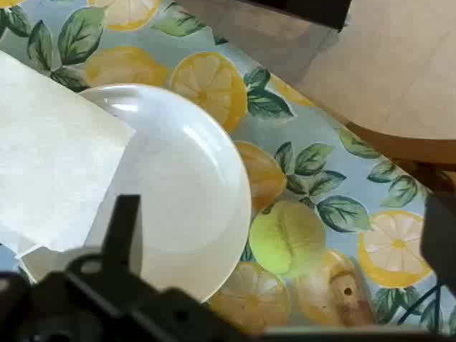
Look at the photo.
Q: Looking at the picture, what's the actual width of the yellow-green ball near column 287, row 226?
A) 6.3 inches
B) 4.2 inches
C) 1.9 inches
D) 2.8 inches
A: D) 2.8 inches
